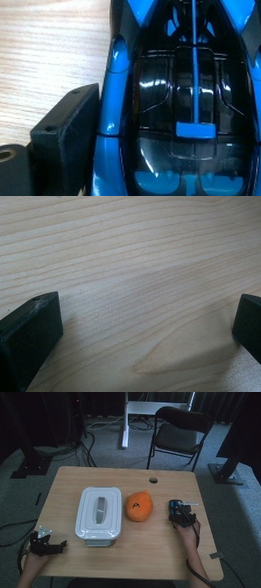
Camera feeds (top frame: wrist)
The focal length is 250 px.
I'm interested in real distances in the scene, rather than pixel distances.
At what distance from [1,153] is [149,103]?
0.04 m

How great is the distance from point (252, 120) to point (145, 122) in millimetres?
34

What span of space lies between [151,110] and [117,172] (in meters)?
0.02

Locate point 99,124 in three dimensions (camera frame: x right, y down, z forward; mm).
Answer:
(-9, 8, 83)

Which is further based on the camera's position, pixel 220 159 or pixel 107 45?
pixel 107 45

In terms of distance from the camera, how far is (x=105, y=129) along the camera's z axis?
0.08 m

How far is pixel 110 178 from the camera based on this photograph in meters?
0.07

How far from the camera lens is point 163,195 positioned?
0.246ft

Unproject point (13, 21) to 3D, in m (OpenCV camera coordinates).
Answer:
(-0.067, -0.044, 0.151)

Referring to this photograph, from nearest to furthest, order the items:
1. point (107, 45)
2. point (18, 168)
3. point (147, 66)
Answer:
point (18, 168) → point (147, 66) → point (107, 45)

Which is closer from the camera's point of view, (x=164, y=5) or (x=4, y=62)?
(x=164, y=5)

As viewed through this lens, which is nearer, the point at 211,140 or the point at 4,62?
the point at 211,140

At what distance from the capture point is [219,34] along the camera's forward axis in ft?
0.28

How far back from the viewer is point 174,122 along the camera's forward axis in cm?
7.9

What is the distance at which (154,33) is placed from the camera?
8.8cm

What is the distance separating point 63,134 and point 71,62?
78 millimetres

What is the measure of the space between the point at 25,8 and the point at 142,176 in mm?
126

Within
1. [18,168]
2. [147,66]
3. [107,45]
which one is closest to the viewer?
[18,168]

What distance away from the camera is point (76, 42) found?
14.2 cm

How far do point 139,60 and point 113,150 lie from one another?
31mm

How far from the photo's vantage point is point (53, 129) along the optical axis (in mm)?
68

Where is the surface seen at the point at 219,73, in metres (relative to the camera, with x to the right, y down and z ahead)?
(0.029, -0.008, 0.081)

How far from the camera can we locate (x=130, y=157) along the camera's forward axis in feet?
0.26
